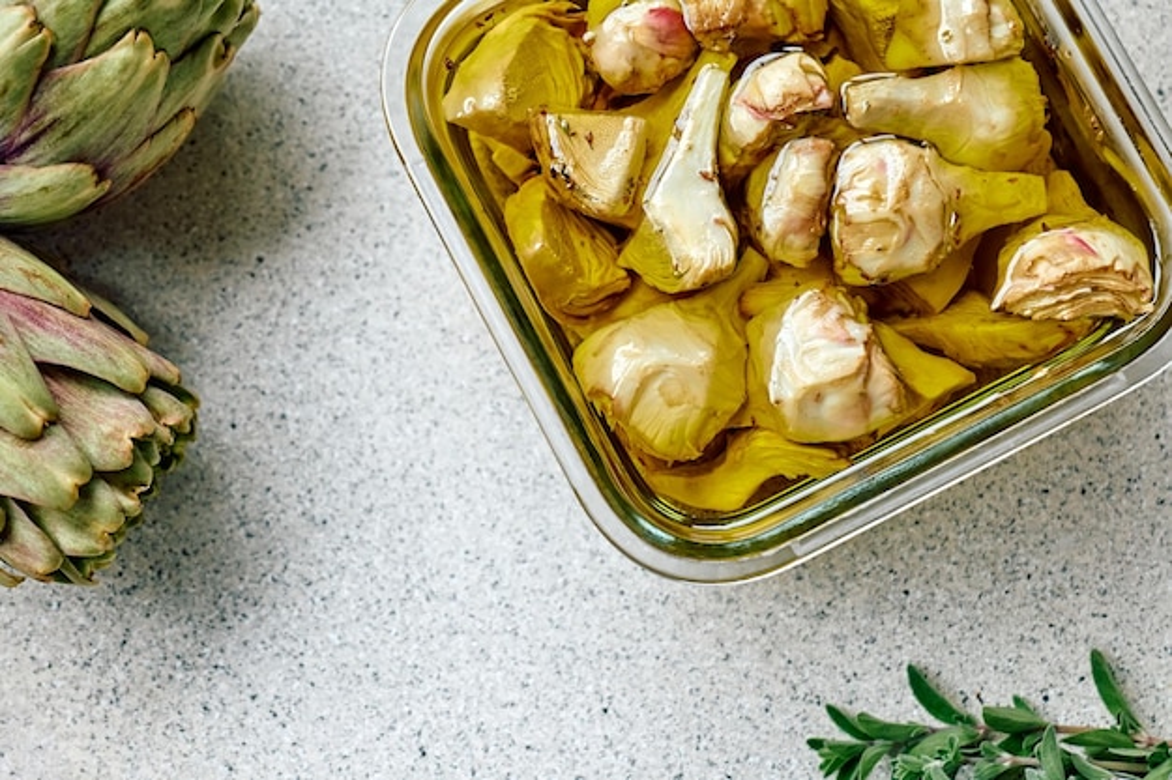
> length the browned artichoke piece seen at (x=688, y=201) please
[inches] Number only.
2.1
